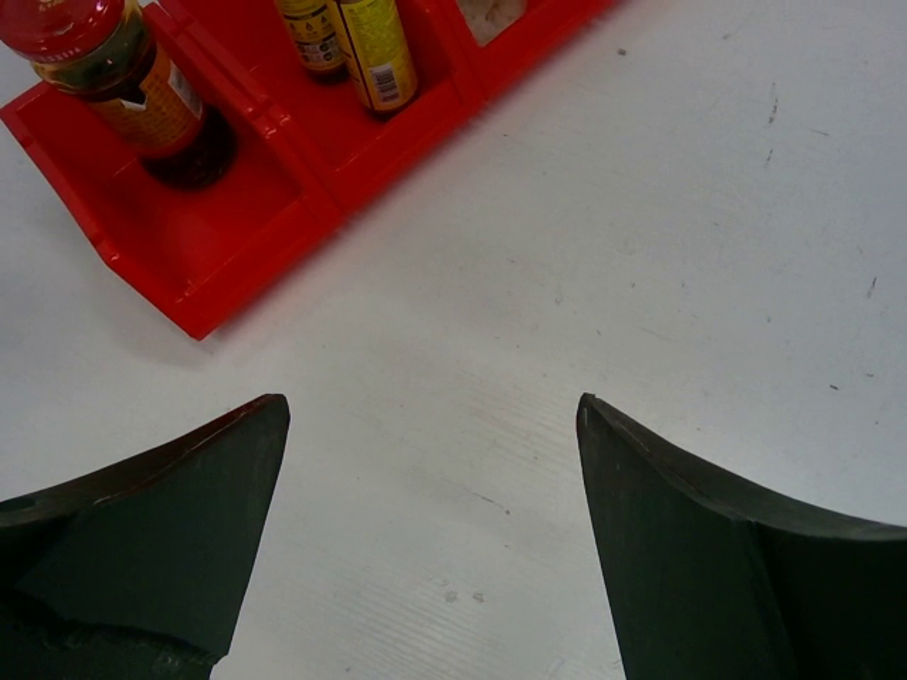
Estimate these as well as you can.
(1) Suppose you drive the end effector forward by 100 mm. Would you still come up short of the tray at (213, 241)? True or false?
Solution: true
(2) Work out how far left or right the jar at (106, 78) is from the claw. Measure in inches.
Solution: 7.2 in left.
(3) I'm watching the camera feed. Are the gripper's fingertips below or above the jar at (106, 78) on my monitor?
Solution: Below.
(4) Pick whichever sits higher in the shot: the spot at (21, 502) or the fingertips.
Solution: The fingertips.
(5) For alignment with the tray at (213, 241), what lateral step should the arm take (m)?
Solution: 0.162 m left.
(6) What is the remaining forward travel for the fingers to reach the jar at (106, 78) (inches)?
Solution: Roughly 8.6 in.
